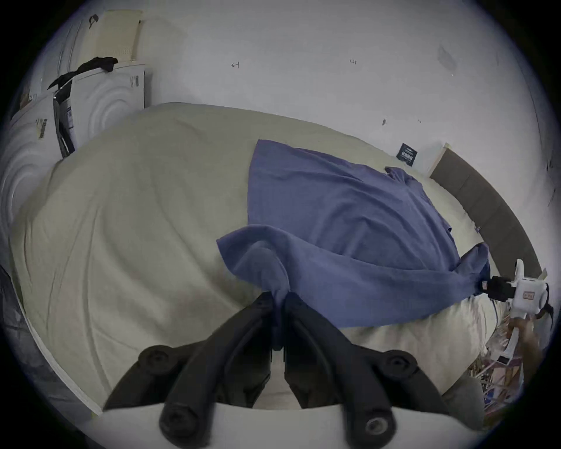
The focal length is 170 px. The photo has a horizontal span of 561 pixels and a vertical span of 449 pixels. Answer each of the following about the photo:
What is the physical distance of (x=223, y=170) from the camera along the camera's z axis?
0.886 feet

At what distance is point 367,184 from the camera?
32.2 centimetres

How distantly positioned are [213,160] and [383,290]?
0.35 m

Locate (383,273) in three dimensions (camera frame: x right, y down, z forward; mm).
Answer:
(133, 62, 183)

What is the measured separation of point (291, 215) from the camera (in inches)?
9.06

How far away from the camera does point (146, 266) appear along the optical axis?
13.4 centimetres

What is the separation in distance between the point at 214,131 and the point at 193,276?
42.4 centimetres

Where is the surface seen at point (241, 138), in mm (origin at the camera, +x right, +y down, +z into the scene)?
(-104, -231, 394)

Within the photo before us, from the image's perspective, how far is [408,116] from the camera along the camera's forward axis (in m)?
0.74

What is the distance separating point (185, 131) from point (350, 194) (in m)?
0.46

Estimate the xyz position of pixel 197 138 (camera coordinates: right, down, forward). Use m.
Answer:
(-0.211, -0.218, 0.347)

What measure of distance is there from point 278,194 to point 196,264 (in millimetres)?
158

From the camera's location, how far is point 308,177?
0.30 metres

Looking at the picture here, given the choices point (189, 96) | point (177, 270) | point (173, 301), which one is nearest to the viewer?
point (173, 301)

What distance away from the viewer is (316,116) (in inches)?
33.41

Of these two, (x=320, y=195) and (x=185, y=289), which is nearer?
(x=185, y=289)

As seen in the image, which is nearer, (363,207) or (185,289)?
(185,289)

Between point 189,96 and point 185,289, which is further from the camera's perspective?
point 189,96

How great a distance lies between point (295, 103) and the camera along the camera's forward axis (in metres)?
0.80

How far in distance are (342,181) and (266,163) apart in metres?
0.16

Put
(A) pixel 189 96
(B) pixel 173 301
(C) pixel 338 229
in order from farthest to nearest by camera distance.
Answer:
(A) pixel 189 96 > (C) pixel 338 229 > (B) pixel 173 301

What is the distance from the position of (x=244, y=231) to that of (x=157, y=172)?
222mm

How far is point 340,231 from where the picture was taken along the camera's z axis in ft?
0.75
